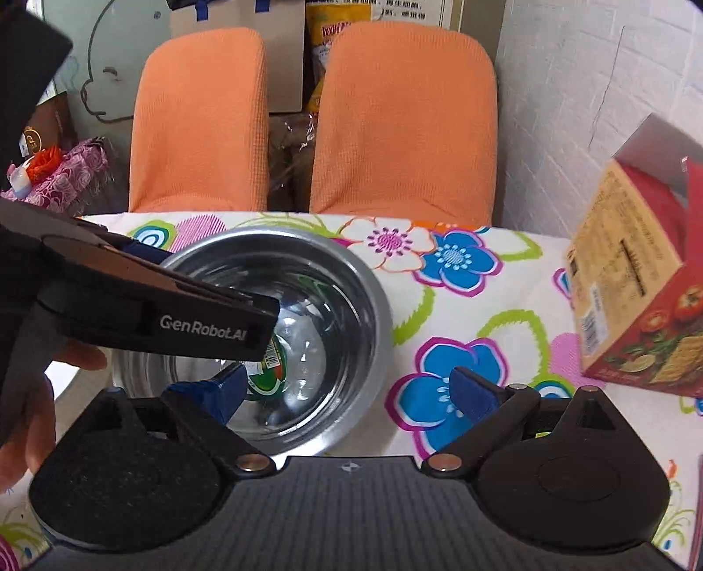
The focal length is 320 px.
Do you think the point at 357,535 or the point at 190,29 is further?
the point at 190,29

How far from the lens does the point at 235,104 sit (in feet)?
1.780

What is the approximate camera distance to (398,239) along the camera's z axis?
10.25 inches

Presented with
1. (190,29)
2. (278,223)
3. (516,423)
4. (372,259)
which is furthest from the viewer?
(190,29)

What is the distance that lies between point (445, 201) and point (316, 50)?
1.981 ft

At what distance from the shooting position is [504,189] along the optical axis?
0.837 m

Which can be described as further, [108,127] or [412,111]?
[108,127]

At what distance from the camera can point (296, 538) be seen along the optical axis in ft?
0.122

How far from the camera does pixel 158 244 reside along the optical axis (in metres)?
0.249

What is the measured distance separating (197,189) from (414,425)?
2.329 ft

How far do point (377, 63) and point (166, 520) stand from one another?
693 millimetres

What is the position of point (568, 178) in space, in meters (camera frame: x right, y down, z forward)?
(0.428, -0.215, 0.520)

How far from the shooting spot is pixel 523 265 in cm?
24.7

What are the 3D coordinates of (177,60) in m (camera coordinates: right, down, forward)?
(-0.378, -0.492, 0.509)

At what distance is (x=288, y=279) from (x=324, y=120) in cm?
51.7

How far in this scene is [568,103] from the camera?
1.577ft

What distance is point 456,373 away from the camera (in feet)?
0.408

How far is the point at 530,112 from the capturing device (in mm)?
651

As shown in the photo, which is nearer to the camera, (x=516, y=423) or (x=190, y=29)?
(x=516, y=423)

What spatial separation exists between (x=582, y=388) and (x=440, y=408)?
0.328ft

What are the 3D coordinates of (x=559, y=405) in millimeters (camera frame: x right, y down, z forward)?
(62, 36, 80)

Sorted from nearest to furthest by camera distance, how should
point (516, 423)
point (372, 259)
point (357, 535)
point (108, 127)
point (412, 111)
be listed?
1. point (357, 535)
2. point (516, 423)
3. point (372, 259)
4. point (412, 111)
5. point (108, 127)
